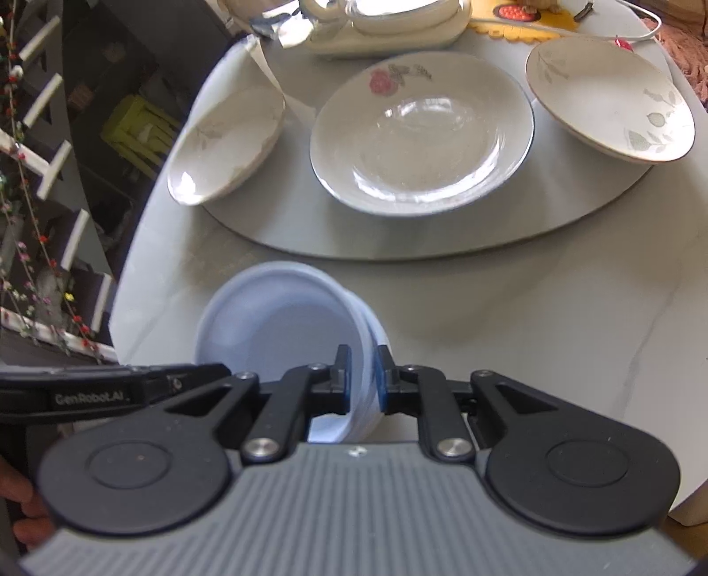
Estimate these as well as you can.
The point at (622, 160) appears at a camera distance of 0.208 m.
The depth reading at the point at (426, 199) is 0.248 m.
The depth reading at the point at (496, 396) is 0.075 m.
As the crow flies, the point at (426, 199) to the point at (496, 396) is 0.197 m.
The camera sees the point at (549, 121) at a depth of 0.247 m.
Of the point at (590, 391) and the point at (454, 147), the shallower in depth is the point at (590, 391).
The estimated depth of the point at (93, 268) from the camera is 1.241 m.
